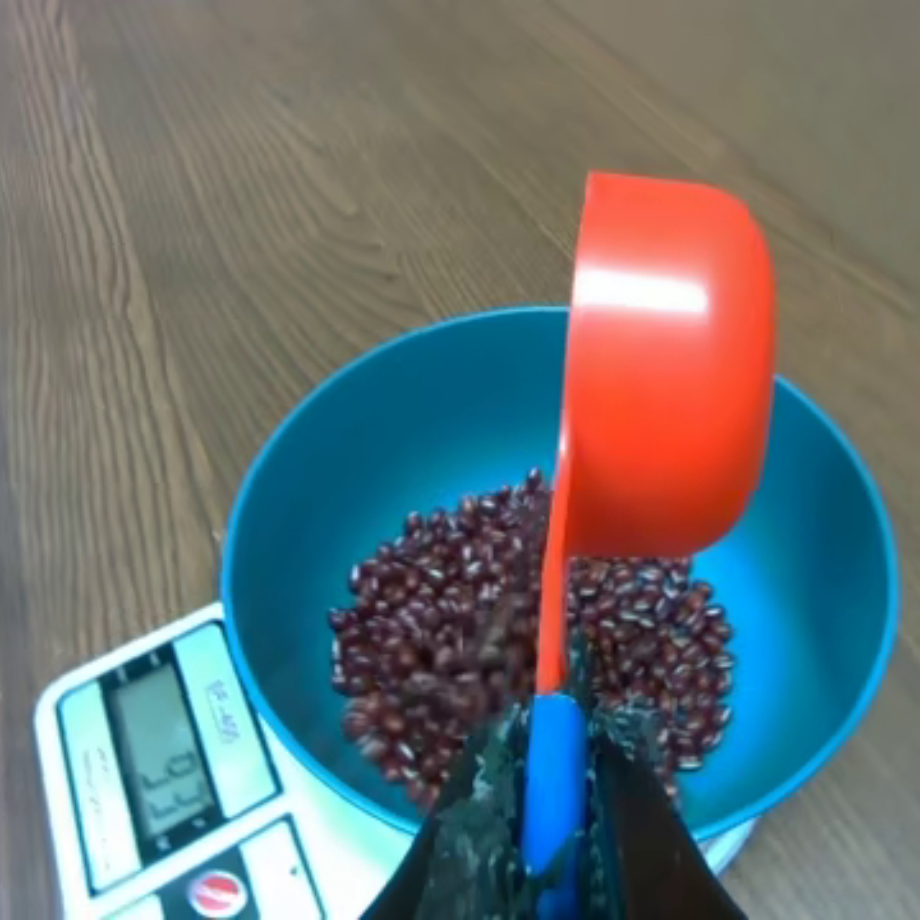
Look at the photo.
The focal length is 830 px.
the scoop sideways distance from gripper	right by 12 mm
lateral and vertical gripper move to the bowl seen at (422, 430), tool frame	left by 52 mm / down by 34 mm
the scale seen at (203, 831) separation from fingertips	191 mm
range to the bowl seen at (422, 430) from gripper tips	190 mm
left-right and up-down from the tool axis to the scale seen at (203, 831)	left by 108 mm / down by 124 mm
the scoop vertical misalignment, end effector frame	up by 36 mm
